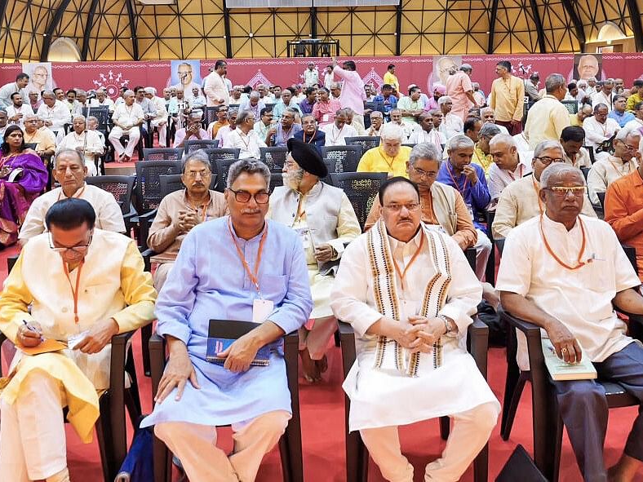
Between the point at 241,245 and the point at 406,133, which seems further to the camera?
the point at 406,133

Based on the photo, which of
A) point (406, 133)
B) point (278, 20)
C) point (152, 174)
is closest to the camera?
point (152, 174)

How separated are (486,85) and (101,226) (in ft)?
45.9

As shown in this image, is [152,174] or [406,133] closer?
[152,174]

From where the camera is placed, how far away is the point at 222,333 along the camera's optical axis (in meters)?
2.62

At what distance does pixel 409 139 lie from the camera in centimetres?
856

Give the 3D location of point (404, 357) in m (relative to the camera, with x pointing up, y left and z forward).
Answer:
(-0.45, -0.32, 2.62)

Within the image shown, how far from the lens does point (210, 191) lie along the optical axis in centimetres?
398

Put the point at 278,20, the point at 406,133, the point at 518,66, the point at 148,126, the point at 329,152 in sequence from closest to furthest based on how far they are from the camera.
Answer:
the point at 329,152 < the point at 406,133 < the point at 148,126 < the point at 518,66 < the point at 278,20

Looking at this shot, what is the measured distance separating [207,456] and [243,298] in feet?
2.17

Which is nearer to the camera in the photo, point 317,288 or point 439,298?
point 439,298

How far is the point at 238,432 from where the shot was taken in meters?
2.41

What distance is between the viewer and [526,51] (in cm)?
2774

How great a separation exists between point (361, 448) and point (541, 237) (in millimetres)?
1153

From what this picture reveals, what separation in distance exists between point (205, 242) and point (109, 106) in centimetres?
1147

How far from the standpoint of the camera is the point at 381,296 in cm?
274

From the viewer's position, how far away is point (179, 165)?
5364 millimetres

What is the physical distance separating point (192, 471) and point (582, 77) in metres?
16.0

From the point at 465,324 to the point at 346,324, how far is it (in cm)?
46

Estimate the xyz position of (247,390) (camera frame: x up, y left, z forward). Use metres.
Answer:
(-0.55, 0.27, 2.49)

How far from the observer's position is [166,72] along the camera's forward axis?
1641 centimetres

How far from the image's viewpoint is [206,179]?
151 inches

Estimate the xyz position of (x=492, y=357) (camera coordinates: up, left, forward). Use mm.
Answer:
(-678, -991, 4019)
